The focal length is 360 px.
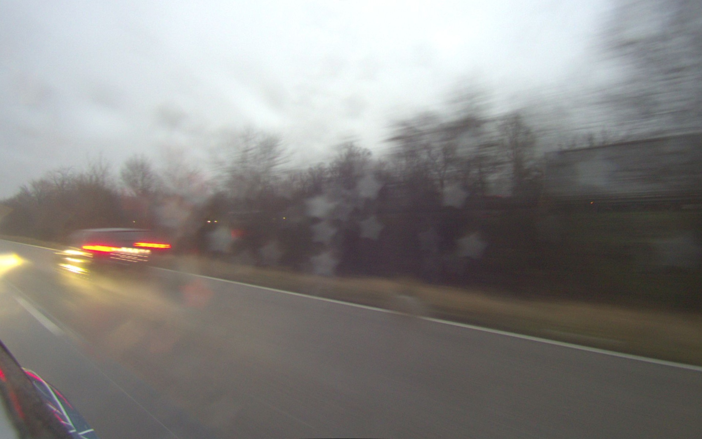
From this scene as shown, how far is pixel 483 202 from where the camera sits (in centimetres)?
972

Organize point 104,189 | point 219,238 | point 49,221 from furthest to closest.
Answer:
point 49,221
point 104,189
point 219,238

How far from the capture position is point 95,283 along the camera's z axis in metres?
8.85

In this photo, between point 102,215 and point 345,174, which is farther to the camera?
point 102,215

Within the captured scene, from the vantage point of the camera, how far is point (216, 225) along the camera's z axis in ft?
63.4

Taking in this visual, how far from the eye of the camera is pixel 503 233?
999 cm

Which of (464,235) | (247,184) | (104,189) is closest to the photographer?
(464,235)

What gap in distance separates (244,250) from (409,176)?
9156 millimetres

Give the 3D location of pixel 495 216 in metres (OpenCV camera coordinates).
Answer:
(3.99, -0.05, 9.74)

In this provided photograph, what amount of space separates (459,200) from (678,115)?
4859mm

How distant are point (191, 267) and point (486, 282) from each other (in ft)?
23.9

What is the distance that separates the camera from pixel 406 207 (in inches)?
471

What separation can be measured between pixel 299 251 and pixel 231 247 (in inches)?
165

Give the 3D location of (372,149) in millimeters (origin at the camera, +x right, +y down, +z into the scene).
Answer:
(1068, -2733, 14825)

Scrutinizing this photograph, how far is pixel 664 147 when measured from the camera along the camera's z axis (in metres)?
8.88

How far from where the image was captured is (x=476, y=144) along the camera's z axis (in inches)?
418

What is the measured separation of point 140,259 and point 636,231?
1016 centimetres

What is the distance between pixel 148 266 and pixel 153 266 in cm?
9

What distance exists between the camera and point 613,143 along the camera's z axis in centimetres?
753

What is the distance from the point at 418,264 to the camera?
12539 mm

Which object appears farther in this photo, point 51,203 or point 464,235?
point 51,203

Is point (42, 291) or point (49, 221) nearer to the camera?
point (42, 291)

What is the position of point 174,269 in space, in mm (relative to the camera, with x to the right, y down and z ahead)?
(-3843, 1124, 8174)
